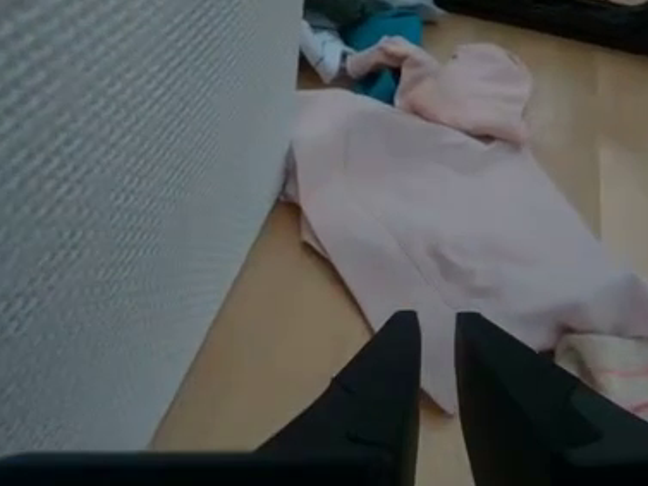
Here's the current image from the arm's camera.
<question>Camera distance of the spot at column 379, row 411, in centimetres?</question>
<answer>Maybe 6.6 cm.</answer>
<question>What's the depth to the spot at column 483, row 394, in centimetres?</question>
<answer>About 8.2 cm.</answer>
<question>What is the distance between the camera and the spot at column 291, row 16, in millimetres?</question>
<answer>Looks like 279 mm.</answer>
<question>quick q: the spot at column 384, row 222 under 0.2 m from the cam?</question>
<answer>no</answer>
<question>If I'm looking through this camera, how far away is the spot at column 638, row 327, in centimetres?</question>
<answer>Estimated at 24.1 cm.</answer>
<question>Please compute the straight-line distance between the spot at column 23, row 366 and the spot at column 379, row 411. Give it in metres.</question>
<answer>About 0.109 m, straight-line.</answer>
